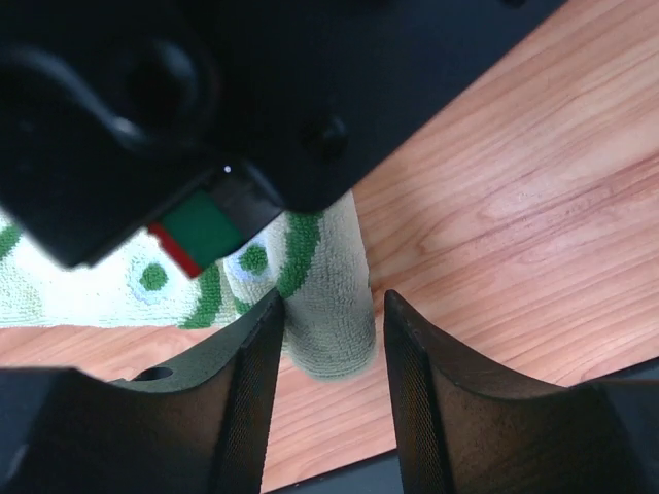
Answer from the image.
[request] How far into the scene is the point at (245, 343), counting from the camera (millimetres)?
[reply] 95 millimeters.
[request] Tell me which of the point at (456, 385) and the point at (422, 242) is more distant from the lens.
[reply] The point at (422, 242) is further away.
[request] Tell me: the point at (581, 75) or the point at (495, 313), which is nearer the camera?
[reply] Pretty sure it's the point at (581, 75).
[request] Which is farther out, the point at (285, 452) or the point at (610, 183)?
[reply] I'd go with the point at (285, 452).
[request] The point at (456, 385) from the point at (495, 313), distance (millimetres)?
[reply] It's about 93 millimeters.
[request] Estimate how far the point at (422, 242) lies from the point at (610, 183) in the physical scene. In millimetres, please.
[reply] 65 millimeters
